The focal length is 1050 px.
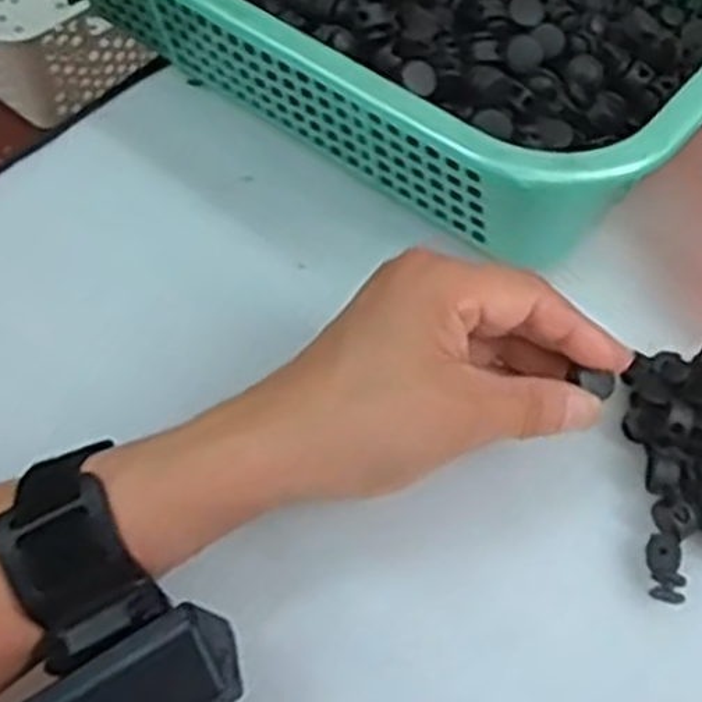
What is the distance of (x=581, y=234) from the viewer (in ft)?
1.562

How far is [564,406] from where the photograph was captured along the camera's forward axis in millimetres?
390

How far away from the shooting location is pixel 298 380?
0.372m

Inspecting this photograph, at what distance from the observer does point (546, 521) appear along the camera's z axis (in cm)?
42.1

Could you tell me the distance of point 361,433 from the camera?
0.373m

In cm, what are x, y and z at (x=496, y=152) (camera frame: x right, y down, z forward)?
(5.7, -7.7, 39.9)

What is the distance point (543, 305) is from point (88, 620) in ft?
0.613

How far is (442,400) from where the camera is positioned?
37.7 centimetres

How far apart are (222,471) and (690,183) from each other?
268 mm

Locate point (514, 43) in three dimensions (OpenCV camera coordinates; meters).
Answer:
(0.073, -0.137, 0.451)

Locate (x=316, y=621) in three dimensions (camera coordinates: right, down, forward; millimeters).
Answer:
(-11, 96, 403)

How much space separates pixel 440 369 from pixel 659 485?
110mm

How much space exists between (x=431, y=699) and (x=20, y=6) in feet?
2.600

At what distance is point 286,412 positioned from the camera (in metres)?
0.368

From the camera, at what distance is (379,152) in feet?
1.568

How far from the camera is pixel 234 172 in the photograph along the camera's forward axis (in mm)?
529
